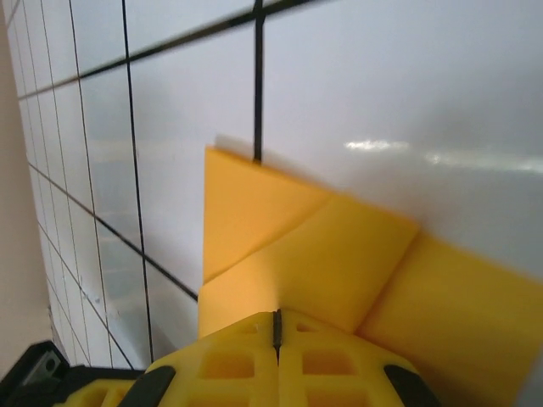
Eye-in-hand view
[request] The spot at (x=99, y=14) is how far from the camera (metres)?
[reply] ~0.179 metres.
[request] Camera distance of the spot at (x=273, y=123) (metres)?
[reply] ~0.089 metres.
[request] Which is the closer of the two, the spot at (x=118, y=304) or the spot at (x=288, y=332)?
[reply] The spot at (x=288, y=332).
